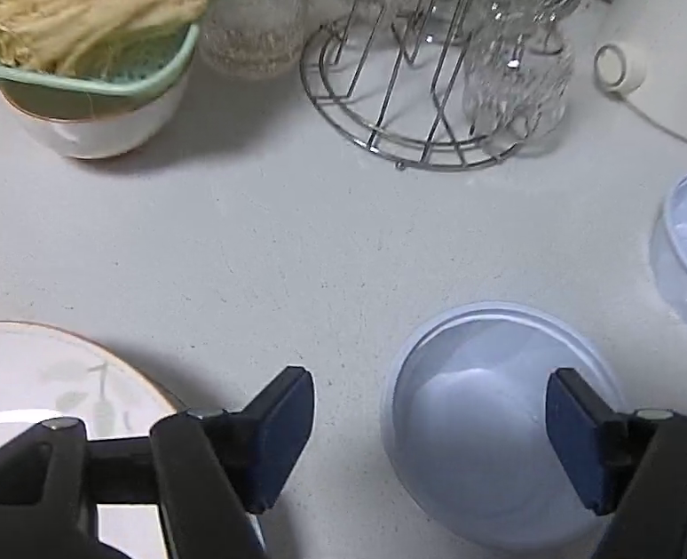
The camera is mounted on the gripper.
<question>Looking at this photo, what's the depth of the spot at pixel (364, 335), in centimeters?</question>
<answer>34.8 centimeters</answer>
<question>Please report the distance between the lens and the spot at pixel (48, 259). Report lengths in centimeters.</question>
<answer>34.1 centimeters</answer>
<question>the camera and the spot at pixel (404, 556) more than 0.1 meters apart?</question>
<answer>Yes</answer>
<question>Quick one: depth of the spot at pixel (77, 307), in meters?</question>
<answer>0.330 meters</answer>
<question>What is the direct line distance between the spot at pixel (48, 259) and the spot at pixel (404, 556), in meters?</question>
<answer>0.237 meters</answer>
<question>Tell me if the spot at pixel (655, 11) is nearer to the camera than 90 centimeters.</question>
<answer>Yes</answer>
